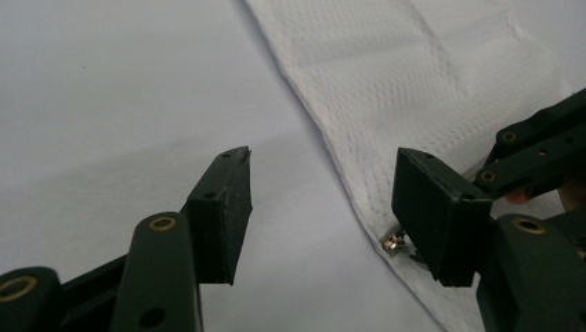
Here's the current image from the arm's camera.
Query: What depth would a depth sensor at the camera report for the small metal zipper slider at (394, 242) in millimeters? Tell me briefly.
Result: Looks like 155 millimeters.
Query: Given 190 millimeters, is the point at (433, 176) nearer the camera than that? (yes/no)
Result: Yes.
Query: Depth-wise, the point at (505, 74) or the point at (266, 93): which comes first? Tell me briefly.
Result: Should be the point at (266, 93).
